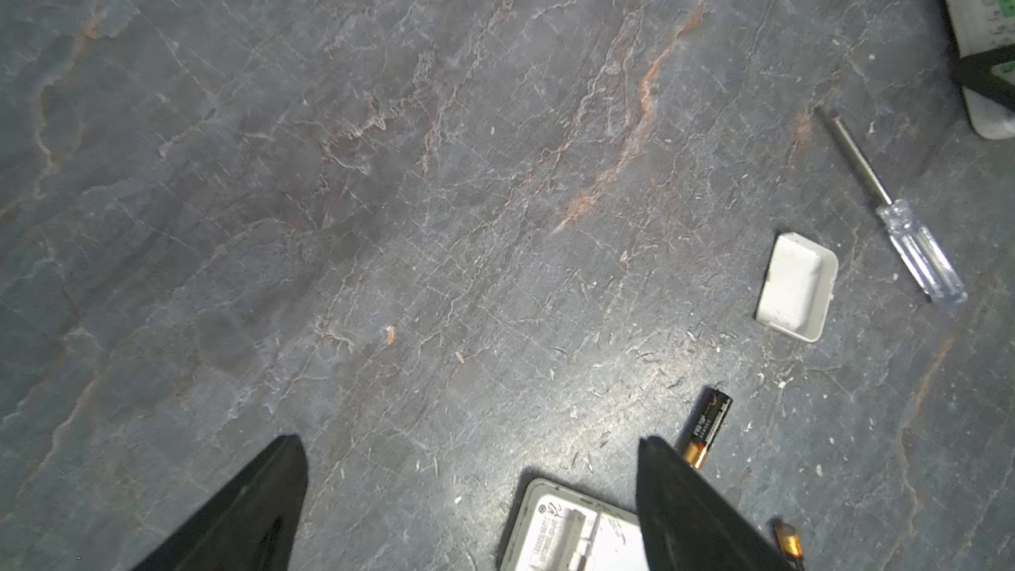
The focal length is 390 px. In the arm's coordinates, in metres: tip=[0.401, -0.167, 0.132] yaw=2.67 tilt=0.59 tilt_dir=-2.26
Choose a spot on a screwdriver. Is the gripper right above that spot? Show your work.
Screwdriver: pixel (913, 240)
Going straight down, the gripper lands at: (432, 366)
Error right in the picture: about 0.325 m
Error up in the picture: about 0.067 m
Picture right, in the arm's axes = (cos(yaw), sin(yaw)) = (cos(2.67), sin(2.67)) = (-0.891, 0.454)
Picture up, in the arm's axes = (-sin(yaw), cos(yaw)) = (-0.454, -0.891)
Move = error right * picture right + error up * picture up = 0.325 * (-0.891, 0.454) + 0.067 * (-0.454, -0.891) = (-0.320, 0.088) m
New position = tip + move = (0.401, -0.167) + (-0.320, 0.088) = (0.081, -0.079) m
Length of the move = sqrt((-0.320)^2 + 0.088^2) = 0.332 m
Lined up (within 0.02 m)? 0.332 >= 0.02, so no
